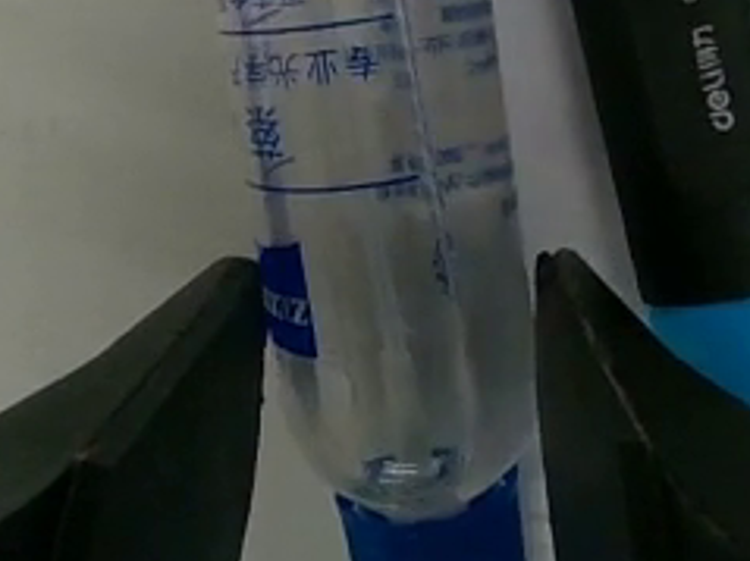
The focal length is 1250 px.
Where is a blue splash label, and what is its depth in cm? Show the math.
Pixel: (287, 296)
Edge pixels: (277, 247), (295, 355)
Span in pixels = sqrt((295 - 277)^2 + (355 - 247)^2) = 109 px
Actual span: about 1.2 cm
Distance = focal length * actual span / span in pixels = 1250 * 1.2 / 109 = 13.8 cm
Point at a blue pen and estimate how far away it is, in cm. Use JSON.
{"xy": [745, 236], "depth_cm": 14.2}
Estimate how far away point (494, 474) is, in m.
0.14
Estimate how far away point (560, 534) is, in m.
0.11
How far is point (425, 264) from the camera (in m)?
0.13
